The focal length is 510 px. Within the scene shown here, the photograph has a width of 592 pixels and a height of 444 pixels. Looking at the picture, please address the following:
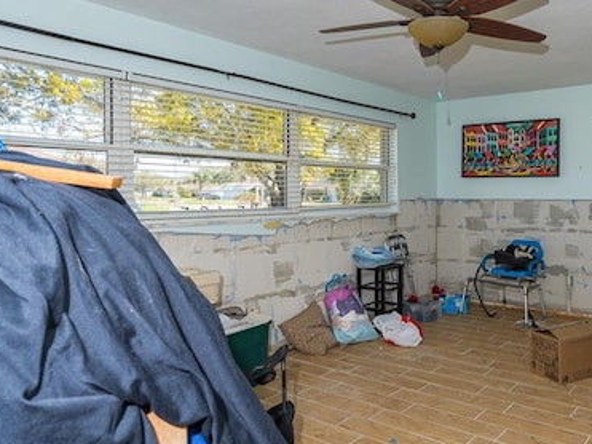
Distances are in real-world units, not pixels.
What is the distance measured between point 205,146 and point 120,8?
1018 millimetres

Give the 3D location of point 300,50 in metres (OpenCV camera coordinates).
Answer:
(0.06, -1.36, 4.12)

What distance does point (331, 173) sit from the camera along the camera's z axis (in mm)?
5002

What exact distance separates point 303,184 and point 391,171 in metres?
1.35

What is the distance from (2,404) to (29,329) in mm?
87

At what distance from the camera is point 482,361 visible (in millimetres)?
3860

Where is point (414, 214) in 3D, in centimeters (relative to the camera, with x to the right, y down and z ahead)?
(139, -8, 581)

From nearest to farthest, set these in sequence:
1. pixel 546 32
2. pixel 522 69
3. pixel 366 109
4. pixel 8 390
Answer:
1. pixel 8 390
2. pixel 546 32
3. pixel 522 69
4. pixel 366 109

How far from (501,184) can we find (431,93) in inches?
51.5

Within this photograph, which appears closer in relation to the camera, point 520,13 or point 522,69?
point 520,13

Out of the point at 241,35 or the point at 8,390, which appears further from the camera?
the point at 241,35

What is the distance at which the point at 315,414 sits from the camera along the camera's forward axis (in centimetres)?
310

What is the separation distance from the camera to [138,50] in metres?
3.52

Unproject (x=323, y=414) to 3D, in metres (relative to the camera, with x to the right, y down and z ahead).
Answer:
(0.18, 1.18, 3.09)

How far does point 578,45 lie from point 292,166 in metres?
2.49

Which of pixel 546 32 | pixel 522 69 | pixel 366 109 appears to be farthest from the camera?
pixel 366 109

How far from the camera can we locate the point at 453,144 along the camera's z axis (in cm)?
599

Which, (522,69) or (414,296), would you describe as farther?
(414,296)

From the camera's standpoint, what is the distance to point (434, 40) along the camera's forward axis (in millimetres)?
2510

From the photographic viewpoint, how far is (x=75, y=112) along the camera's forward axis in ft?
10.8

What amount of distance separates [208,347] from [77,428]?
24cm

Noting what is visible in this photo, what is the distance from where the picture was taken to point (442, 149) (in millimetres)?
6112

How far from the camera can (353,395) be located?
11.0 ft
